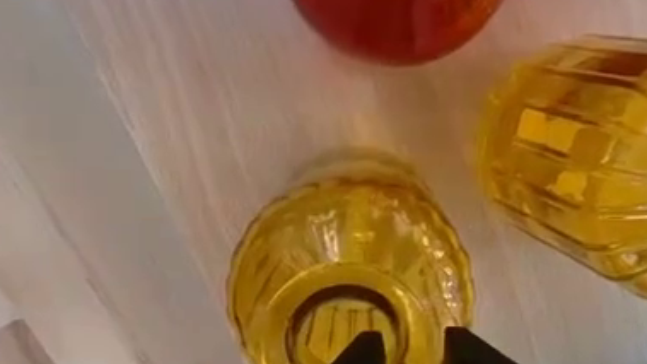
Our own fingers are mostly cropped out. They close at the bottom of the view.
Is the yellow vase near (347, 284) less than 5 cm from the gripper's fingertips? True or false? True
